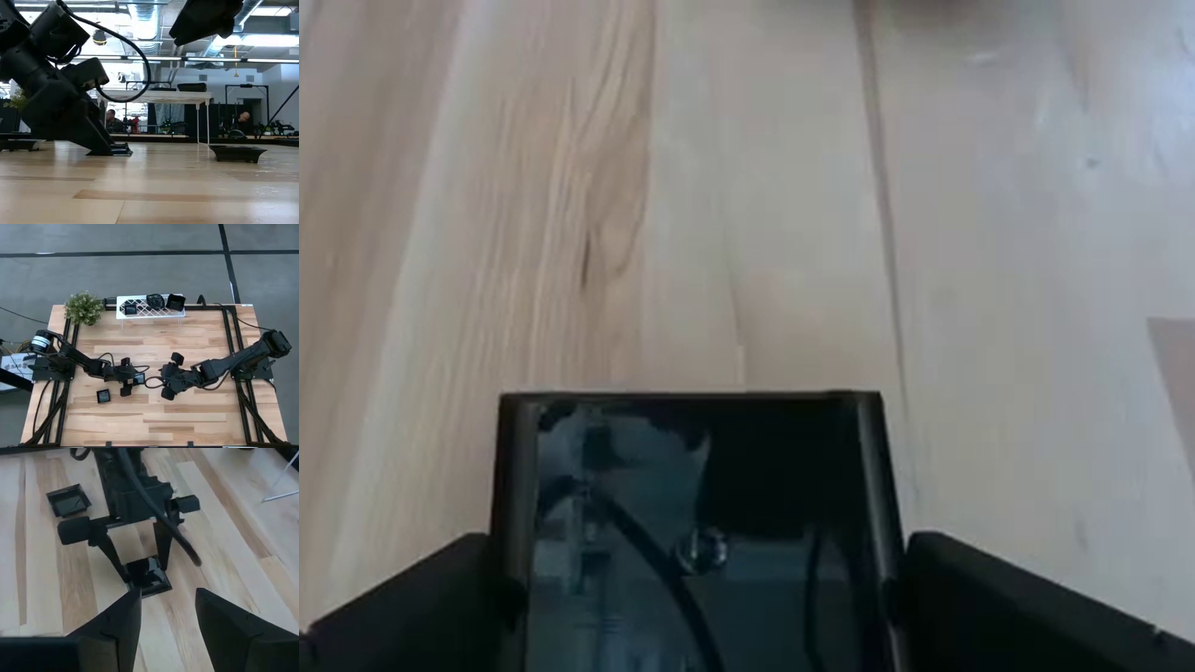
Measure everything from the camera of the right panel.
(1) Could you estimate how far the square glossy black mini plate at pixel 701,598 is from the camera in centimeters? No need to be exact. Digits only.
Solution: 10
